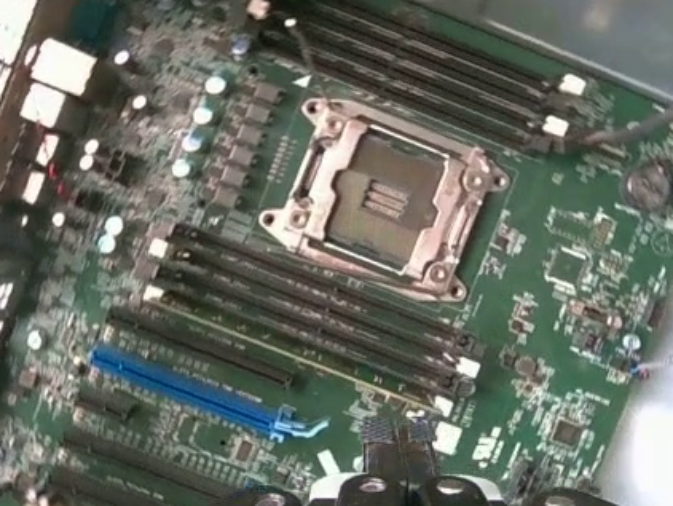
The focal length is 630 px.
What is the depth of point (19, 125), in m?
0.274
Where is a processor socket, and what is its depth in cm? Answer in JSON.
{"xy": [386, 197], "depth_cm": 29.5}
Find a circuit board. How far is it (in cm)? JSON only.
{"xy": [313, 336], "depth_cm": 29.5}
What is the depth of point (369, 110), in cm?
29.4
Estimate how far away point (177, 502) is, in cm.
29.6
